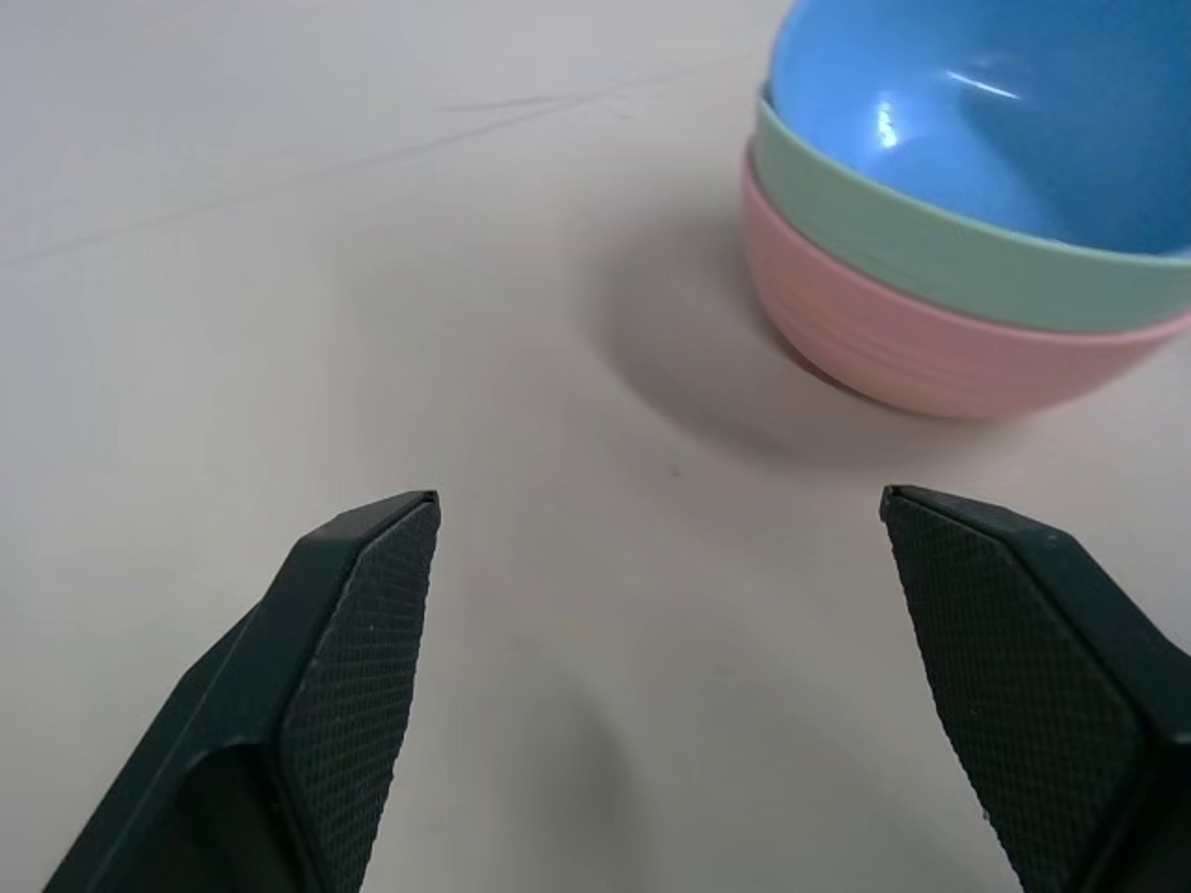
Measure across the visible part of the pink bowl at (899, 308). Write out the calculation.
Real span ≈ 9.7 cm
Edge pixels: (749, 254), (1107, 383)
Span in the image = √((1107 − 749)² + (383 − 254)²) = 381 px
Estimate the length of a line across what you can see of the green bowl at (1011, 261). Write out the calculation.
Real span ≈ 10.1 cm
Edge pixels: (756, 165), (1163, 319)
Span in the image = √((1163 − 756)² + (319 − 165)²) = 435 px
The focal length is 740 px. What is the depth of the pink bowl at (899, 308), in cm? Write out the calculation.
Distance from the camera = focal length × real span / span in the image = 740 × 9.7 / 381 = 18.8 cm
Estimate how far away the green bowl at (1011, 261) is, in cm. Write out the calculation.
Distance from the camera = focal length × real span / span in the image = 740 × 10.1 / 435 = 17.2 cm
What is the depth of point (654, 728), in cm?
15.2
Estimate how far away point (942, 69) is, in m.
0.24
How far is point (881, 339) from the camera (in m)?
0.18
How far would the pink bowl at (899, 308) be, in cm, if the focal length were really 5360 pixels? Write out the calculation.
Distance from the camera = focal length × real span / span in the image = 5360 × 9.7 / 381 = 136.5 cm
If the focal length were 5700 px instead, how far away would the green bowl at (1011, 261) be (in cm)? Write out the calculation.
Distance from the camera = focal length × real span / span in the image = 5700 × 10.1 / 435 = 132.3 cm
